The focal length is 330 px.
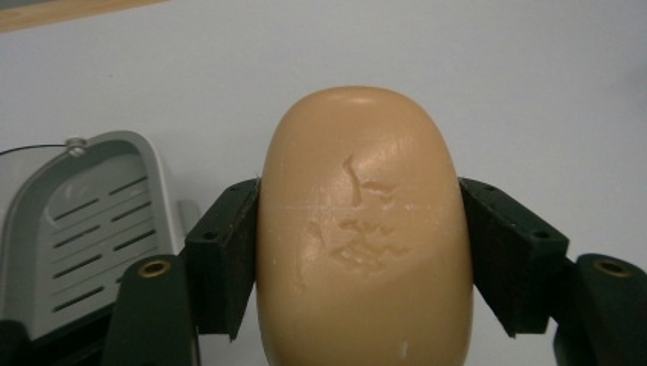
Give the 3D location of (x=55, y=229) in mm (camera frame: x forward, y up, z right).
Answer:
(168, -24, -137)

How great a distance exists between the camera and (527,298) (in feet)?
0.223

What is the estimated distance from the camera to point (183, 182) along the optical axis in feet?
0.720

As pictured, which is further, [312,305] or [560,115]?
[560,115]

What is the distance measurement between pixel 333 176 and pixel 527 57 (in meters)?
0.320

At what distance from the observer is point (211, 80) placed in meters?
0.270

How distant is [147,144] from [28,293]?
87mm

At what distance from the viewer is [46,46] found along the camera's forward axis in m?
0.279

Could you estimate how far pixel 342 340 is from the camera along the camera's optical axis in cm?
6.8

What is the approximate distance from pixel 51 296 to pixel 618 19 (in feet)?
1.748

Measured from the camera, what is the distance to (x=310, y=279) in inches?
2.81

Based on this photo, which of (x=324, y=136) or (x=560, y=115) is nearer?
(x=324, y=136)

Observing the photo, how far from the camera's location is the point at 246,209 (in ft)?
0.262

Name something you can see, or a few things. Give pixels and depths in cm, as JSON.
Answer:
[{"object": "grey slotted soap dish", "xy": [83, 221], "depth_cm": 16.6}]

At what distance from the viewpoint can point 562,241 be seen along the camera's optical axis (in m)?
0.065

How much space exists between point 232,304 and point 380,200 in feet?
0.130

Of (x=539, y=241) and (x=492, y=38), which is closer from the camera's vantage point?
(x=539, y=241)

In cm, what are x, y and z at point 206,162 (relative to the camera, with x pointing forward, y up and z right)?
(22.9, 1.4, -8.1)
